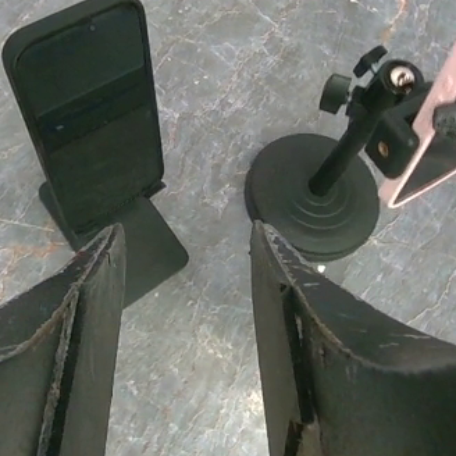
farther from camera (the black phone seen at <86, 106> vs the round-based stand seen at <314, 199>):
the round-based stand
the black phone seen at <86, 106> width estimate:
7 centimetres
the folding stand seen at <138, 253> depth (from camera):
41 centimetres
